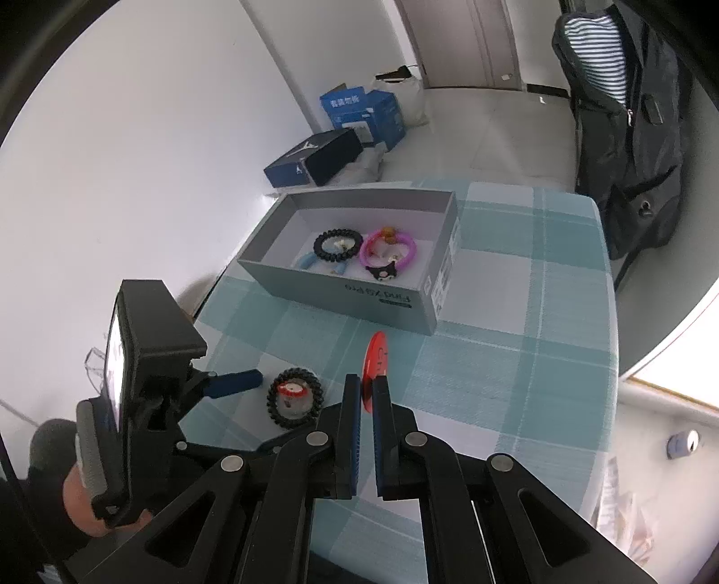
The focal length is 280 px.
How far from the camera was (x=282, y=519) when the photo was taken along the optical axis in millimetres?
47

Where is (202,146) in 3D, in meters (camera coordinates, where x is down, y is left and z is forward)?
(-0.605, 0.604, 0.751)

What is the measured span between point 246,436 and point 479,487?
8.47 inches

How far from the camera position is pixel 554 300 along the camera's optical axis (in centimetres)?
18.3

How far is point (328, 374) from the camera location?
0.22 metres

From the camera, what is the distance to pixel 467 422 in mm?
166

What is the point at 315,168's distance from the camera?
0.91m

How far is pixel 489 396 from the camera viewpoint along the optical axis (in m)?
0.17

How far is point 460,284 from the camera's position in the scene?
0.22 meters

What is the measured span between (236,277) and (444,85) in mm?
2417

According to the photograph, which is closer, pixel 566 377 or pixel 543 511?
pixel 543 511

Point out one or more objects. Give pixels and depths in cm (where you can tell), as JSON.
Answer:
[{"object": "purple ring", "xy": [389, 252]}, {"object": "round red badge", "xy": [375, 360], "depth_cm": 12.4}, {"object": "black beaded bracelet", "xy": [338, 245]}]

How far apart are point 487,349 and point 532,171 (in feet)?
3.48

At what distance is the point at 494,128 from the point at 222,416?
5.255 feet

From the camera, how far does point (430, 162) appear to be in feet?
3.52

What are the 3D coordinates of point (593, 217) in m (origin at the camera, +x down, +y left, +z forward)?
(-0.096, -0.232, 0.201)

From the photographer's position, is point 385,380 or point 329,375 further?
point 329,375

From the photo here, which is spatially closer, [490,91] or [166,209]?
[166,209]
